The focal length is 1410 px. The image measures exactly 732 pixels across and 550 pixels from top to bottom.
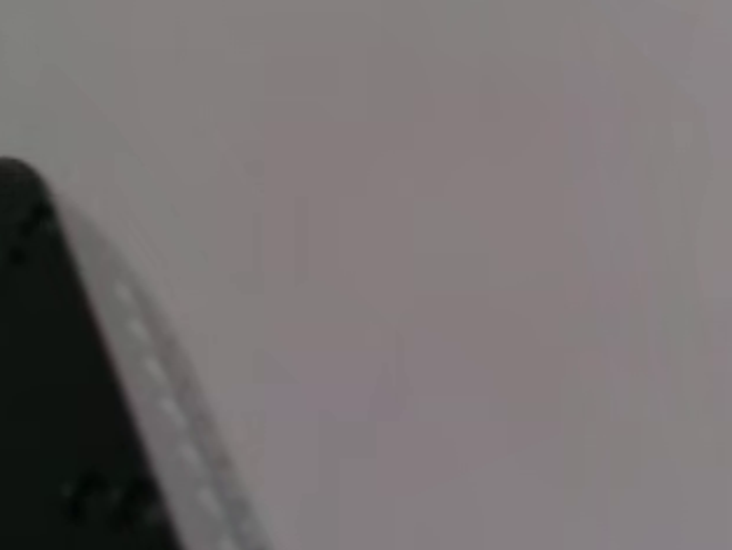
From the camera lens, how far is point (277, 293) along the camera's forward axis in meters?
0.515

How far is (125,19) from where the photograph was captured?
511 millimetres

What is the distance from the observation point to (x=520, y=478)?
18.85 inches

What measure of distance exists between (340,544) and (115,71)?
19.6cm

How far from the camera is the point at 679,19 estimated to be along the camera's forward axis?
379mm

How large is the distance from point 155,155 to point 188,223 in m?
0.028

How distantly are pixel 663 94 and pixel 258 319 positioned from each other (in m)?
0.189

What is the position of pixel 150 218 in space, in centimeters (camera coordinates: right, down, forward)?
(-8.2, -2.1, 54.2)

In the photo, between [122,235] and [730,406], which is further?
[122,235]

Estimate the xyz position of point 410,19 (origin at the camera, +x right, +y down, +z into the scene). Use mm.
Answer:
(14, -79, 438)

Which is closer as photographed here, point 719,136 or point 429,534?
point 719,136

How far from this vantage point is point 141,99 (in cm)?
52.7

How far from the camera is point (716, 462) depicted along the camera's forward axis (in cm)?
43.2

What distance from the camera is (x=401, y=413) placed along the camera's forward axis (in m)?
0.500

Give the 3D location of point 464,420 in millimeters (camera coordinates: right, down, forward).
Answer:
(34, 50, 485)

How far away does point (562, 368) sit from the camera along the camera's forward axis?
17.86 inches

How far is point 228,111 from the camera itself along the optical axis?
19.87 inches

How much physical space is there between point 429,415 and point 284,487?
3.19 inches

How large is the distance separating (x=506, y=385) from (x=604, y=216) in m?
0.074

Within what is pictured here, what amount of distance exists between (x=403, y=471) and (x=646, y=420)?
10.3 centimetres
